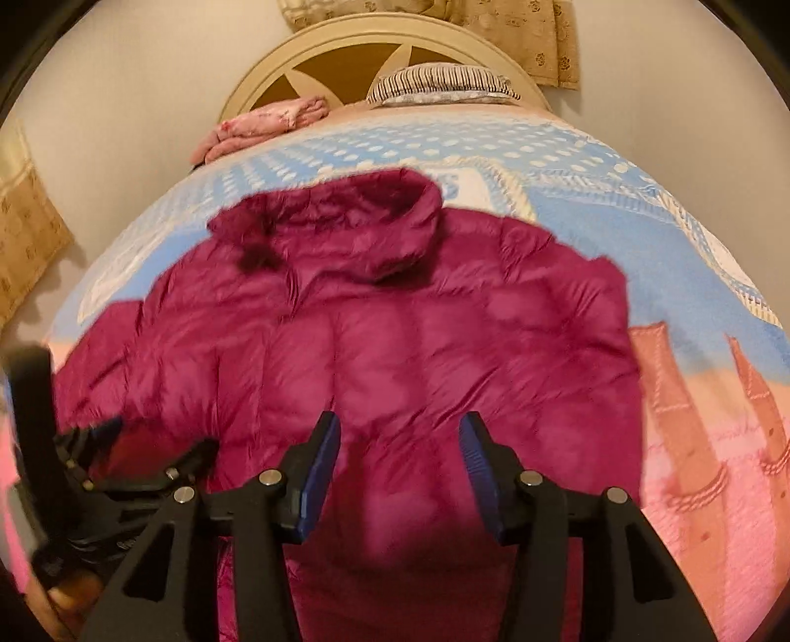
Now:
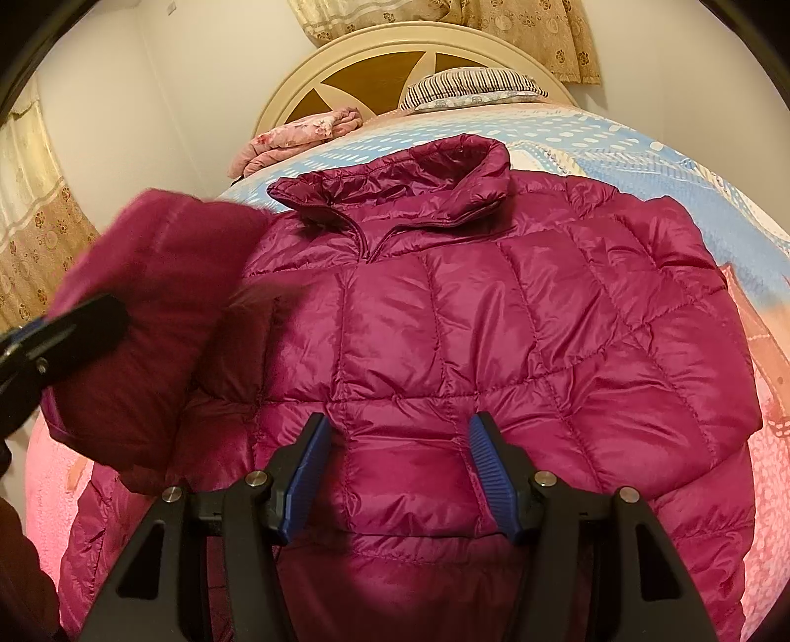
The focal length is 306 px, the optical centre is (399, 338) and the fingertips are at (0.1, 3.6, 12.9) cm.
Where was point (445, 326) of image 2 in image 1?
[343, 387]
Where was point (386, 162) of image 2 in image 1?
[328, 189]
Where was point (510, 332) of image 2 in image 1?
[401, 397]
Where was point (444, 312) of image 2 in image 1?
[343, 374]
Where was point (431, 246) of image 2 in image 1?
[352, 296]
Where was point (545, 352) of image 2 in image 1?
[431, 417]
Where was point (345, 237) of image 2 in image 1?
[278, 275]
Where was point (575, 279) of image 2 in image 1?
[474, 352]
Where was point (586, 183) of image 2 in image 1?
[522, 228]
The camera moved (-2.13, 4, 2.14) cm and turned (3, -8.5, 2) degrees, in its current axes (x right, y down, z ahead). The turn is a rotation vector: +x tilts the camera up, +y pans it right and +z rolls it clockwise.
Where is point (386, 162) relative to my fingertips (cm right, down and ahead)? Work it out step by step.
Match in image 1: (328, 189)
Lens distortion: too large to triangulate
Depth ≈ 26.6 cm
Right of the camera ≈ -1.2 cm
Down from the camera ≈ -17.4 cm
Offset = (right, down, depth) − fingertips = (-1.2, -17.4, 26.6) − (0.1, 3.6, 12.9) = (-1.3, -21.0, 13.7) cm
Between the fingers? no
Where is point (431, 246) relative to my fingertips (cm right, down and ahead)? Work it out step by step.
Match in image 1: (352, 296)
Lens distortion: small
Corrected for the turn = (352, 296) rotated by (-3, 8.5, -2) degrees = (397, 313)
Disparity in y = 313 − 246 = 67 px
Pixels from centre = 313 − 338 = -25 px
Depth = (focal length × move down − pixels from centre × move ahead) / disparity = (306 × 4 − (-25) × 2.14) / 67 = (1224 − (-53.5)) / 67 = 1277.5 / 67 = 19.1 cm
Right of the camera ≈ 2.1 cm
Down from the camera ≈ -5.9 cm
Offset = (right, down, depth) − fingertips = (2.1, -5.9, 19.1) − (0.1, 3.6, 12.9) = (2.0, -9.5, 6.2) cm
Between the fingers? no
